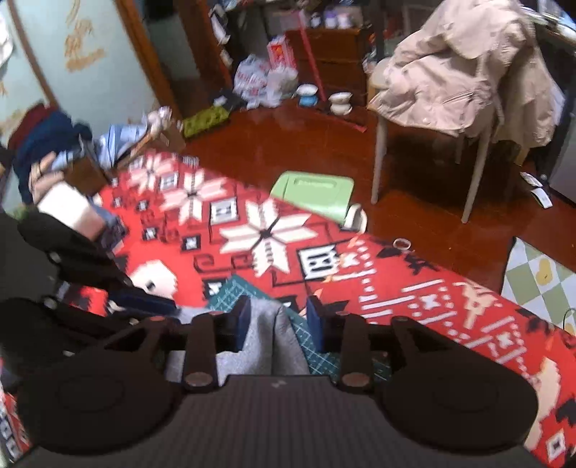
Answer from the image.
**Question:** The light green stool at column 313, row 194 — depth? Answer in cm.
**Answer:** approx. 53 cm

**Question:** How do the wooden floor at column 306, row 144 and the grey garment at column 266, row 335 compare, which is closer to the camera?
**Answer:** the grey garment

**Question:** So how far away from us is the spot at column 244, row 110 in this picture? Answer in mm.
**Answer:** approx. 1651 mm

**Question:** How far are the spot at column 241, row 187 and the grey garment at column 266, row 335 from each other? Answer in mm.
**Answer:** approx. 193 mm

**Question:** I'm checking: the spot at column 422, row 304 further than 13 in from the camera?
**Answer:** no

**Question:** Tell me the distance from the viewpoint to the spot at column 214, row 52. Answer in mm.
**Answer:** approx. 1558 mm

